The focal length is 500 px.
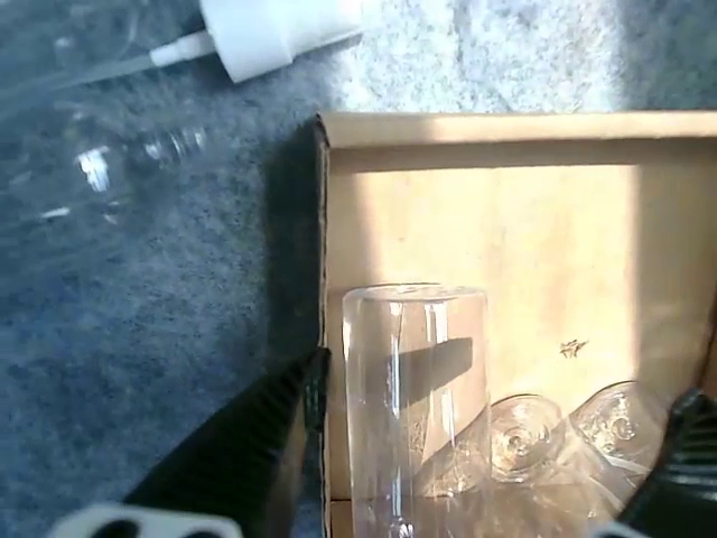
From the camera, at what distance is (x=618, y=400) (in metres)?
0.188

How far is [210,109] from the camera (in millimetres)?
144

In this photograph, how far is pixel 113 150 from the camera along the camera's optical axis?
0.144m

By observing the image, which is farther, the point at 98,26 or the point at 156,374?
the point at 156,374

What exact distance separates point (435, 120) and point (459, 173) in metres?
0.043

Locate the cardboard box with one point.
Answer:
[503, 129]

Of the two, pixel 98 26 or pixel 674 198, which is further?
pixel 674 198

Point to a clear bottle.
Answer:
(415, 371)

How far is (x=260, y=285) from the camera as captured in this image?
0.162 metres

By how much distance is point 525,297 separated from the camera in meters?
0.174

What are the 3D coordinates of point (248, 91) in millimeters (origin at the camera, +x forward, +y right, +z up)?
(144, -35, 51)

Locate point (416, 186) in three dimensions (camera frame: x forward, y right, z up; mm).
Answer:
(156, 14, 26)

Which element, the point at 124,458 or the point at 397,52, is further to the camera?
the point at 124,458

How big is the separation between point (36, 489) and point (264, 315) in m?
0.103

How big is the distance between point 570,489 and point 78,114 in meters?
0.212

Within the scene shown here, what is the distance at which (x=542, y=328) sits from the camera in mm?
178

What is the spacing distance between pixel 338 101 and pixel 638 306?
0.412 feet

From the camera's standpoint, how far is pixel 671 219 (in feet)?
0.560

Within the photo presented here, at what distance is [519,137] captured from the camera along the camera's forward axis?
0.118 meters
